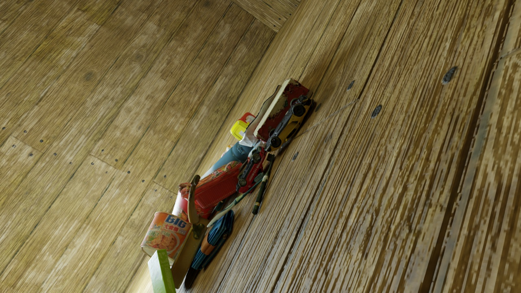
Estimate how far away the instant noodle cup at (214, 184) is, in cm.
104.8
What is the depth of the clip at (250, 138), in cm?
115.5
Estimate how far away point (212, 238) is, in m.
0.87
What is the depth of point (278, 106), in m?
0.87
